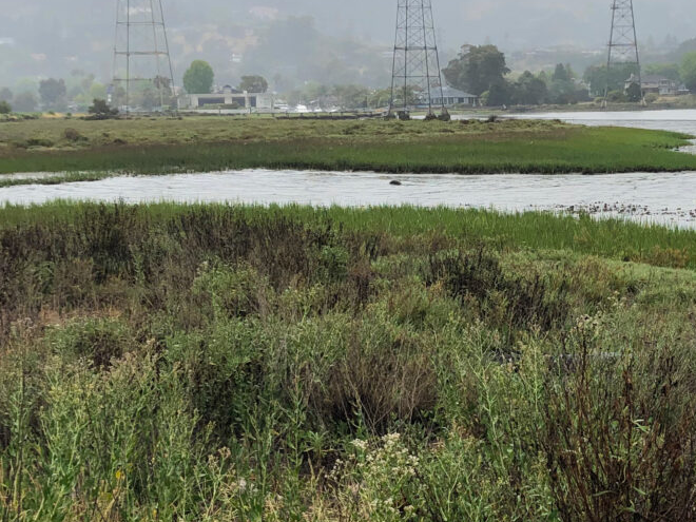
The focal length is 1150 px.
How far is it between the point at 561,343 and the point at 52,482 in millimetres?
4190

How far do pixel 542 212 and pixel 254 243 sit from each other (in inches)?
412

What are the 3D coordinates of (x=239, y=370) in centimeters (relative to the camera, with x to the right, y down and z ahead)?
(-69, 72, 768)

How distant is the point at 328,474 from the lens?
18.9ft

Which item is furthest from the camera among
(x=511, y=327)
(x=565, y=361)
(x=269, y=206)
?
(x=269, y=206)

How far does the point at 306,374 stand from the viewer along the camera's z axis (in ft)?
24.9

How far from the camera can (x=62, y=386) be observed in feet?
18.5

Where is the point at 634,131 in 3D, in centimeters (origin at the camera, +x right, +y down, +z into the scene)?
(1893, -860, 7463)

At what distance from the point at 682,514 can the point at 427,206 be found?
78.7ft

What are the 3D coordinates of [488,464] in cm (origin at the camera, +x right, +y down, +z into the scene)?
(66, 95, 534)

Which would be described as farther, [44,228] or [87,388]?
[44,228]

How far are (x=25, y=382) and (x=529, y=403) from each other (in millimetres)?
3380

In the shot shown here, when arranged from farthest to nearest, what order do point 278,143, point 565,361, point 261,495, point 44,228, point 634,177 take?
point 278,143 > point 634,177 > point 44,228 > point 565,361 > point 261,495

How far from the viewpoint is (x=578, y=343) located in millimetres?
6355

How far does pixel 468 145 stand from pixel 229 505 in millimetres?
54340

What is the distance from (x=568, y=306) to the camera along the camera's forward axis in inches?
442

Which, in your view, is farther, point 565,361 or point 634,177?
point 634,177

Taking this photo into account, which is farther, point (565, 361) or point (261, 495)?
point (565, 361)

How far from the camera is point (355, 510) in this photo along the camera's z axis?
5.28 meters

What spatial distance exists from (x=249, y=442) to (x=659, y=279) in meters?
9.00

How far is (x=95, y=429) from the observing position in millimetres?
6026

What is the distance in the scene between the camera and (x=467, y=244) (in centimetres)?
1762

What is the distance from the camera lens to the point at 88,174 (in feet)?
149
